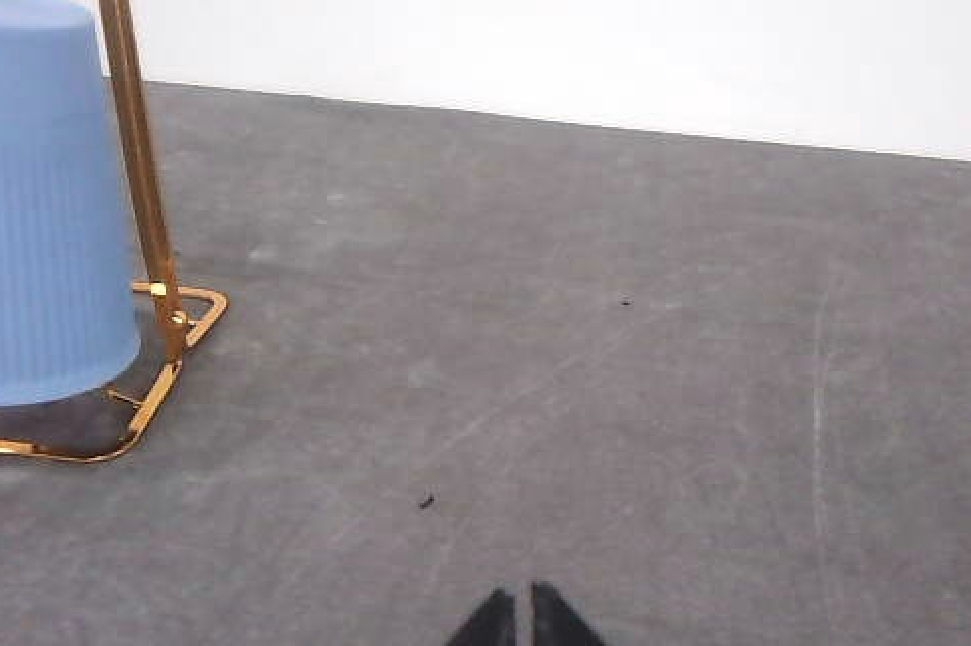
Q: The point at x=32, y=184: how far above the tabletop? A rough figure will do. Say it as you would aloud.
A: ten centimetres
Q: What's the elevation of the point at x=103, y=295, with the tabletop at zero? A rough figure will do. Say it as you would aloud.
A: seven centimetres
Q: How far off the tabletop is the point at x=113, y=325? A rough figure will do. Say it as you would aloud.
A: five centimetres
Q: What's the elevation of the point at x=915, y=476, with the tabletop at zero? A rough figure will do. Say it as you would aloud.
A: zero centimetres
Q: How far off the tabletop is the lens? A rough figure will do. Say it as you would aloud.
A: twenty-one centimetres
